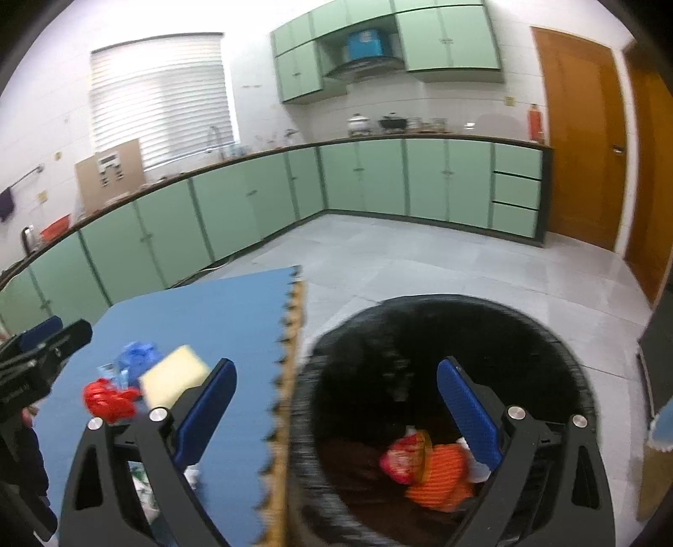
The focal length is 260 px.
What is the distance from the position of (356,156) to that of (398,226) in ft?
2.489

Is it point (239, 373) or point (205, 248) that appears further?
point (205, 248)

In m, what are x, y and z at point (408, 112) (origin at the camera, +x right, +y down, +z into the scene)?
(0.709, -1.726, 2.082)

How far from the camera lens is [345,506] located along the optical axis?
0.459 ft

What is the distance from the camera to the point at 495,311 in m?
0.304

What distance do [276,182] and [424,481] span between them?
7.403 ft

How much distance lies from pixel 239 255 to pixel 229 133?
1.283 m

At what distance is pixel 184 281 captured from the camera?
5.438 ft

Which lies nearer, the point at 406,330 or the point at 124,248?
the point at 406,330

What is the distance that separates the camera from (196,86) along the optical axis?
62.60 inches

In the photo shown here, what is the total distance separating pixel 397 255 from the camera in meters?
1.650

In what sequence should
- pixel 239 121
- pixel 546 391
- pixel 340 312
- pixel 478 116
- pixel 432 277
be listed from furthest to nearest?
pixel 239 121
pixel 478 116
pixel 432 277
pixel 340 312
pixel 546 391

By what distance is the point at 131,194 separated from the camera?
119.0 cm

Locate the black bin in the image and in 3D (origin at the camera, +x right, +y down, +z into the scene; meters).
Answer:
(442,337), at (0.150, 0.073, 0.344)

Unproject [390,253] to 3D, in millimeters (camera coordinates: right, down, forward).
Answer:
(351, -221, 1692)

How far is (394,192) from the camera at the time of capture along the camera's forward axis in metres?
2.114

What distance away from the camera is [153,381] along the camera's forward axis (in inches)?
9.65

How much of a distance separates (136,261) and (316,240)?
1397 mm
